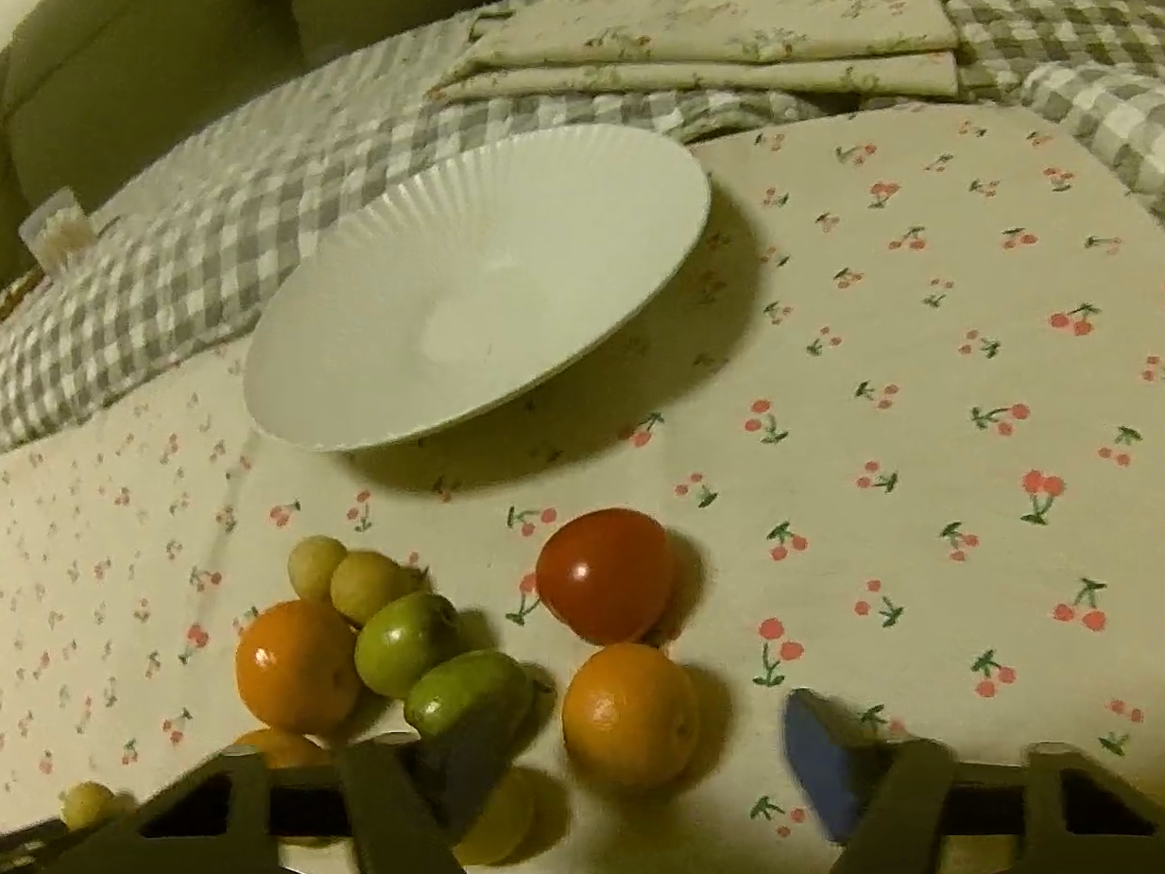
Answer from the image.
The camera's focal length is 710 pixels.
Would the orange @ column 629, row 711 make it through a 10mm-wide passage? Nope.
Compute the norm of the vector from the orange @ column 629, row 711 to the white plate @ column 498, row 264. 242mm.
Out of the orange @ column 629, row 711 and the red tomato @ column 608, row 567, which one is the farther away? The red tomato.
